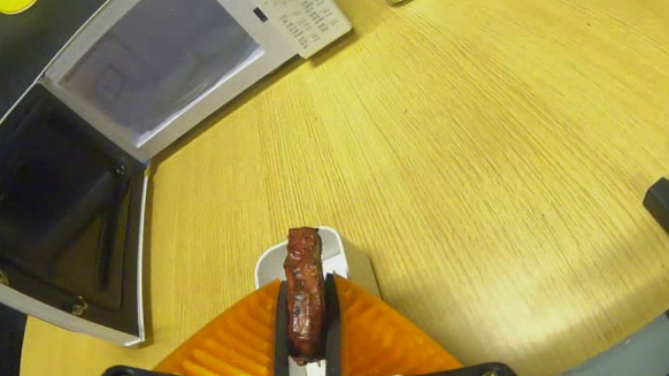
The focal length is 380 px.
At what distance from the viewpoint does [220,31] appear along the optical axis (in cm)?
41.6

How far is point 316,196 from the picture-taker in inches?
13.24

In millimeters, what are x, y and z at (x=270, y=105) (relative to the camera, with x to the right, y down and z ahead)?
(-79, -116, 449)

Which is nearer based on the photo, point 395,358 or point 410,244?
point 395,358

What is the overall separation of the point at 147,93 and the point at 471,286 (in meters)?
0.482

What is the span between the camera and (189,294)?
0.352 meters

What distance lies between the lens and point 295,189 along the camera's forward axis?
0.354m

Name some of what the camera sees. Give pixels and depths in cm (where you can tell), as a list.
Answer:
- small white dish (332,246)
- wooden table (481,143): 27.2 cm
- white microwave (222,17): 40.2 cm
- orange ribbed plate (239,344): 9.8 cm

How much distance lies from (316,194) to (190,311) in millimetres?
185

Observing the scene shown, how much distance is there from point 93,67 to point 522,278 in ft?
1.768

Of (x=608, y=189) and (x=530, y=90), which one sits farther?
(x=530, y=90)

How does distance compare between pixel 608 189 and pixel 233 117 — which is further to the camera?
pixel 233 117

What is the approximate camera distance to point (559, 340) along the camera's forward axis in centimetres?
17.0

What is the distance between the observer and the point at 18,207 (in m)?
0.277

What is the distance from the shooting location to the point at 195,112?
0.503 meters

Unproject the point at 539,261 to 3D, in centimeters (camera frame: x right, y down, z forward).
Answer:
(12.5, 5.6, 20.4)

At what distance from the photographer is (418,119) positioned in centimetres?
31.9

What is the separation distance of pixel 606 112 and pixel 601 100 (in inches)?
0.51
